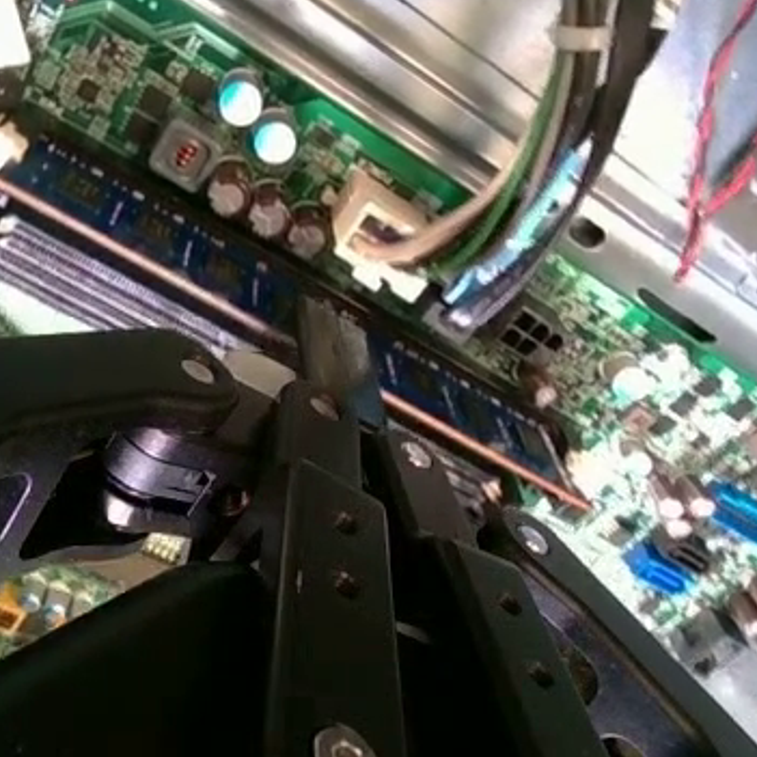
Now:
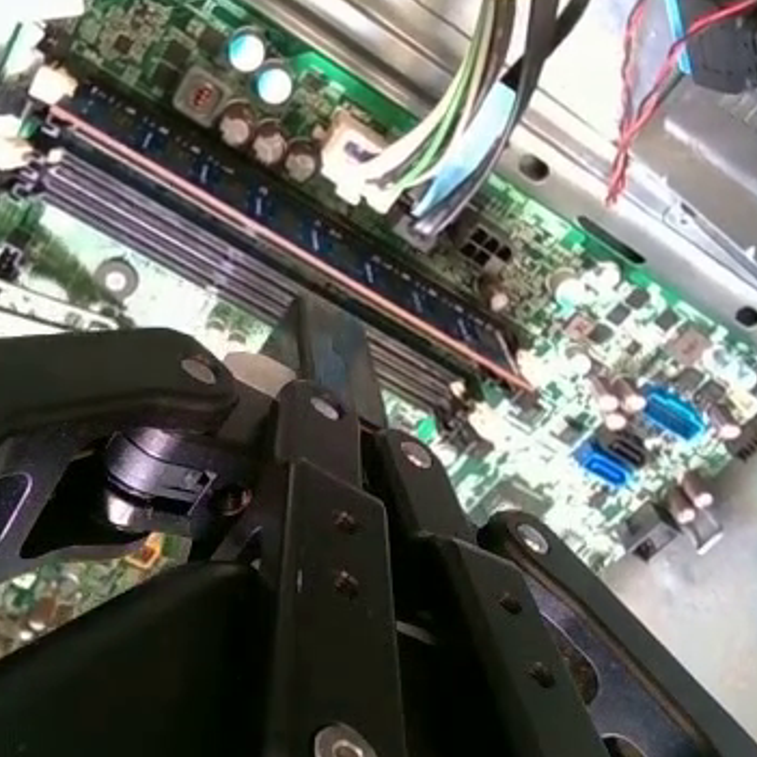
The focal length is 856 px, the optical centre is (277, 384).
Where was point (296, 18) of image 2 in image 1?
[302, 57]
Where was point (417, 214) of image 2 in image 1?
[451, 300]
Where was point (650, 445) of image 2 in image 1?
[713, 547]
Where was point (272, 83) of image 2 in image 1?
[272, 139]
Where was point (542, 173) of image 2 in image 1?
[596, 239]
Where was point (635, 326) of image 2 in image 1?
[702, 417]
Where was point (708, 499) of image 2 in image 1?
out of view
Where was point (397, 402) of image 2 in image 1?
hidden
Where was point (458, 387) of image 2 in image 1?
[492, 487]
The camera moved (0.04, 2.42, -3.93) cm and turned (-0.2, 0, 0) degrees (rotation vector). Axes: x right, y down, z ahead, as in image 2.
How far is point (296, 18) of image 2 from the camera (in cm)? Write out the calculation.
Same point in image 1: (302, 57)
Lens distortion: small
Without the rotation = (302, 57) rotated by (0.2, 0, 0) degrees = (302, 54)
Shift in y = 54 - 18 = 36 px
Pixels from centre = 54 - 384 = -330 px
Depth = (focal length * move down - pixels from centre * move ahead) / shift = (856 * 2.42 - (-330) * (-3.93)) / 36 = (2071.52 - 1296.9) / 36 = 774.62 / 36 = 21.5 cm
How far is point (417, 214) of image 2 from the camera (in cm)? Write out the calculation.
Same point in image 1: (451, 300)
Lens distortion: small
Without the rotation = (451, 300) rotated by (0.2, 0, 0) degrees = (451, 297)
Shift in y = 297 - 214 = 83 px
Pixels from centre = 297 - 384 = -87 px
Depth = (focal length * move down - pixels from centre * move ahead) / shift = (856 * 2.42 - (-87) * (-3.93)) / 83 = (2071.52 - 341.91) / 83 = 1729.61 / 83 = 20.8 cm
